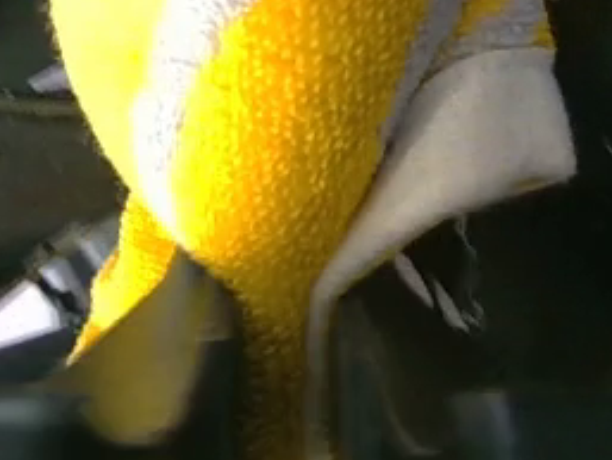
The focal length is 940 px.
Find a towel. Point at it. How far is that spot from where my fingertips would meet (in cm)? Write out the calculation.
Where the fingertips would meet: at (288, 229), depth ≈ 14.9 cm
Towel: at (303, 27), depth ≈ 9.5 cm
Ahead = object depth − fingertip depth = 9.5 − 14.9 = -5.4 cm
Right of the fingertips ≈ 0.2 cm
Down from the fingertips ≈ -2.8 cm
Straight-line distance = √(ahead² + right² + down²) = √((-5.4)² + 0.2² + (-2.8)²) = 6.1 cm
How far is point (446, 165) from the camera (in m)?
0.103
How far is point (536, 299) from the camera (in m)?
0.134
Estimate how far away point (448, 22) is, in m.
0.104
